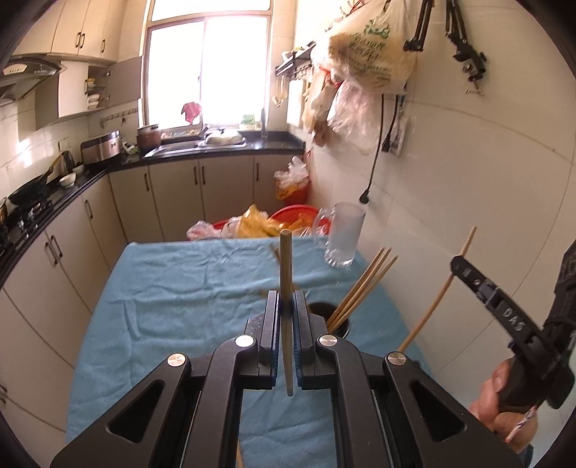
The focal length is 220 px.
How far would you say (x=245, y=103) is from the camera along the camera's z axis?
5.430 ft

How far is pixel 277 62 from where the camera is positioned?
56.23 inches

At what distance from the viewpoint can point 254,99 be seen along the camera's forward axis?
1.65 meters

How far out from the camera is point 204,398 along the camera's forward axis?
0.157 ft

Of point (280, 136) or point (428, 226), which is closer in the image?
point (428, 226)

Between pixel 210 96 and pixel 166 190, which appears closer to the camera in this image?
pixel 166 190

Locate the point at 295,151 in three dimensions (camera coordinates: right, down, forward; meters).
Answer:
(0.064, -0.591, 1.405)

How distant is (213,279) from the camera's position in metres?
0.50

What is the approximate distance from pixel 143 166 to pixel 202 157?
436mm

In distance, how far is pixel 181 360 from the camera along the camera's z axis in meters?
0.06

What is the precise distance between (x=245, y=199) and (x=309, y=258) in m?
1.06

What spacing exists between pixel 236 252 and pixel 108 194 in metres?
1.35

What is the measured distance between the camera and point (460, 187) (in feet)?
1.18

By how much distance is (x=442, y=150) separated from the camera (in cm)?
39.2

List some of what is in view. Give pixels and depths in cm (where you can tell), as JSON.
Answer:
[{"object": "blue cloth", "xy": [187, 288], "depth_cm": 46.2}, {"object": "dark holder cup", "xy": [321, 309]}, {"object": "wooden chopstick", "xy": [286, 266], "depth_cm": 10.7}, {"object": "tiled wall", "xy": [468, 173], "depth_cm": 33.1}, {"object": "loose chopstick", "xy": [238, 455]}, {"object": "glass mug", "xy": [344, 238]}]

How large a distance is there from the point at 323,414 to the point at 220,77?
2.17 meters

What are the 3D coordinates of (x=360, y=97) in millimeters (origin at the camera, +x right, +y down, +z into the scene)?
(239, -456, 573)

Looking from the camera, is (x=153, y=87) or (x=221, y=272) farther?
(x=153, y=87)
